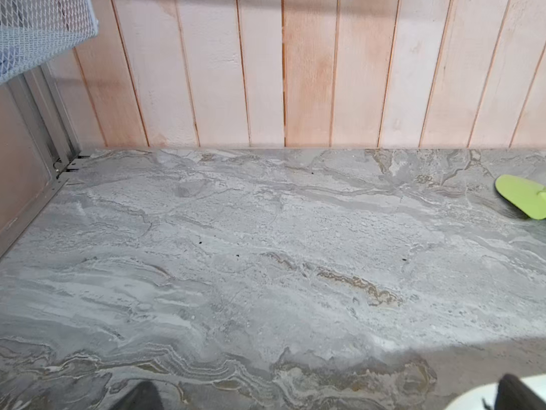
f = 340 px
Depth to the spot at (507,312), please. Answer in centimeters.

Estimated at 22.9cm.

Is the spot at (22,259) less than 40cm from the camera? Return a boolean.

true

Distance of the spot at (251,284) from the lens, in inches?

10.6in or so.

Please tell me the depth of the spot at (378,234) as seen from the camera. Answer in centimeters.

It's about 30.1cm away.

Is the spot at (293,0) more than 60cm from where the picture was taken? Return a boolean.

false

